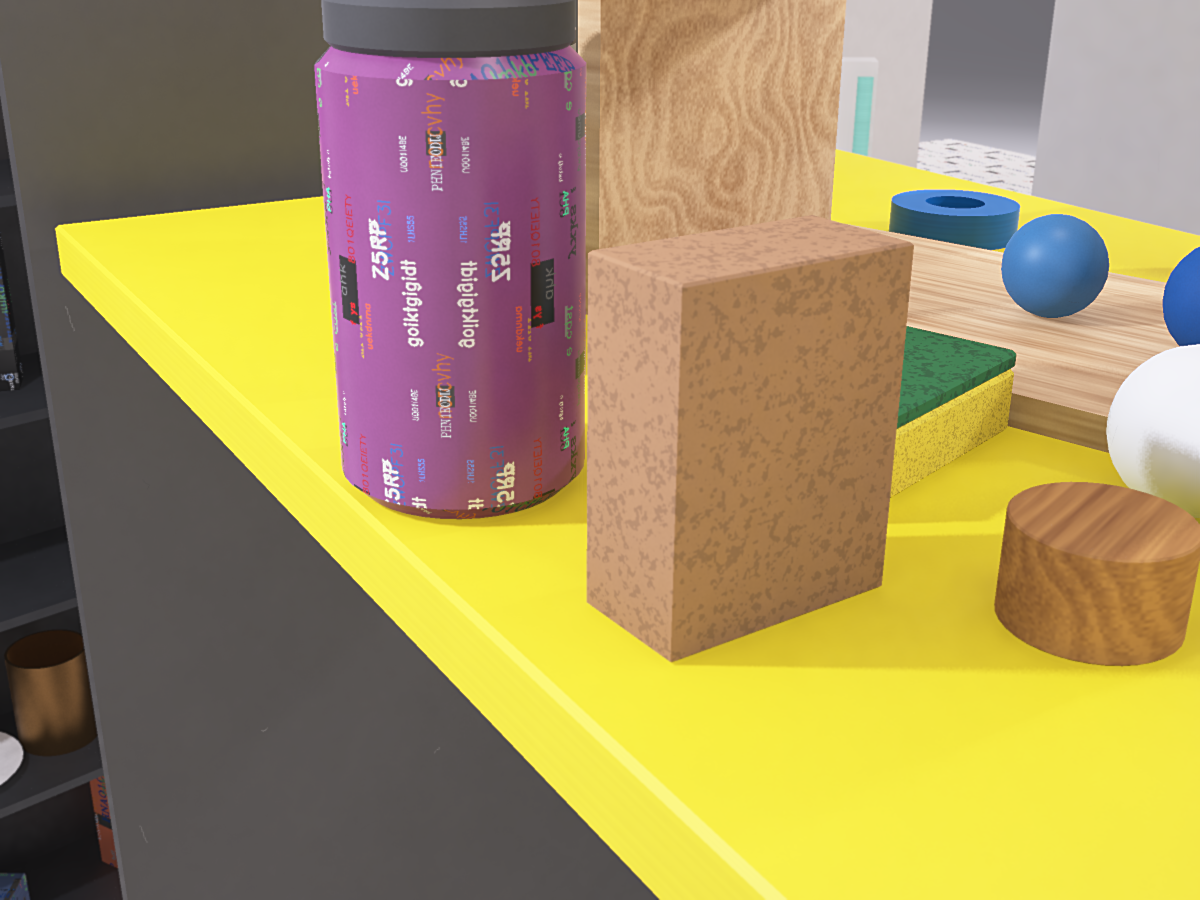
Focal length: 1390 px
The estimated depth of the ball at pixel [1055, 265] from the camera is 22 inches.
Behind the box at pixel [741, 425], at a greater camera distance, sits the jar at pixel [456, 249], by 2 inches.
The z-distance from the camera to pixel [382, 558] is 17 inches.
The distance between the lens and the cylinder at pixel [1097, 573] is 13 inches.
